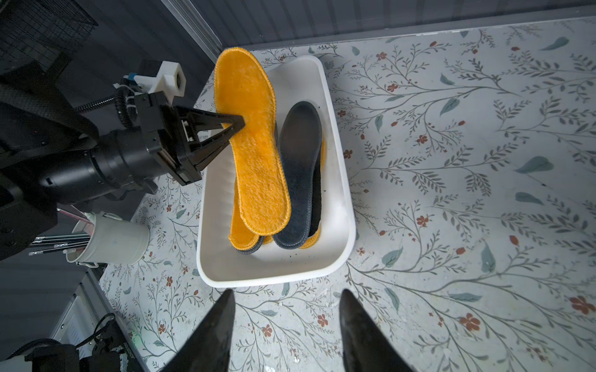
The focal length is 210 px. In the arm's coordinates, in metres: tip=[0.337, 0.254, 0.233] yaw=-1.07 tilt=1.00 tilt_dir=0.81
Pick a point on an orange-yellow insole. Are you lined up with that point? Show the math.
Orange-yellow insole: at (255, 144)
Where the gripper would land if lowered vertically: (362, 298)
Gap right in the picture ≈ -0.090 m
Gap up in the picture ≈ 0.167 m
Picture right, in the arm's axes = (cos(yaw), sin(yaw)) = (cos(-1.07), sin(-1.07)) = (0.480, -0.877)
Picture up, in the arm's axes = (-sin(yaw), cos(yaw)) = (0.877, 0.480)
Move = gap right × picture right + gap up × picture up = -0.090 × (0.480, -0.877) + 0.167 × (0.877, 0.480) = (0.103, 0.159) m
Goal = tip + move = (0.337, 0.254) + (0.103, 0.159) = (0.440, 0.413) m
Distance to move = √(0.103² + 0.159²) = 0.189 m
Lined up (within 0.02 m)? 0.189 ≥ 0.02, so no
